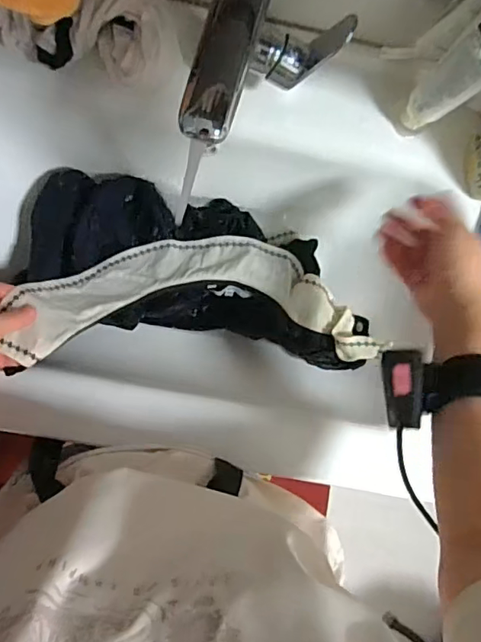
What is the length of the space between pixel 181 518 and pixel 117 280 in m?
0.326

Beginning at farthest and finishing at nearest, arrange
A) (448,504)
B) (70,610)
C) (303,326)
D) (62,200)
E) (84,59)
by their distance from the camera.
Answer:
(303,326)
(62,200)
(84,59)
(448,504)
(70,610)

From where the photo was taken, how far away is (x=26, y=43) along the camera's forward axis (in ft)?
1.657

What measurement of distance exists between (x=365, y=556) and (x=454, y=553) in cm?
49.9

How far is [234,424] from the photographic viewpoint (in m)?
0.613

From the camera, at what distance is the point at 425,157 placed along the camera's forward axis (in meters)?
0.596

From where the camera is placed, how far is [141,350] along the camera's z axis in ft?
2.000

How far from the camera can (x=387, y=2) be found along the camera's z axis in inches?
21.62

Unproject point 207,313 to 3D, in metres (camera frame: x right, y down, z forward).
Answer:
(-0.047, -0.006, 0.631)

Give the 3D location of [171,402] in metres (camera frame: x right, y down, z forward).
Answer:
(-0.089, 0.102, 0.613)

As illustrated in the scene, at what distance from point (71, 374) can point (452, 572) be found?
0.411 meters

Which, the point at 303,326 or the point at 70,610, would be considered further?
the point at 303,326

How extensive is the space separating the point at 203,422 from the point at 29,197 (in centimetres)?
34.7

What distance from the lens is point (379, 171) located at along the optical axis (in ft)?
2.041

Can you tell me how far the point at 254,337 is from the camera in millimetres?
642

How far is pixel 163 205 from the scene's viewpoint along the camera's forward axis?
63.7 centimetres

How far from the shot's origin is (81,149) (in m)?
0.624

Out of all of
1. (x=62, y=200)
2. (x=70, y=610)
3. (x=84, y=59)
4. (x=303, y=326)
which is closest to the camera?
(x=70, y=610)

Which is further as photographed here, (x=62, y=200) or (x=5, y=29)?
(x=62, y=200)

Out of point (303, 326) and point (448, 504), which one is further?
point (303, 326)

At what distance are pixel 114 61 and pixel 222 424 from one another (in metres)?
0.407

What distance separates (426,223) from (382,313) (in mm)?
145

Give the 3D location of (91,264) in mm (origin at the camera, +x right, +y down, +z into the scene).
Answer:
(-181, -64, 594)
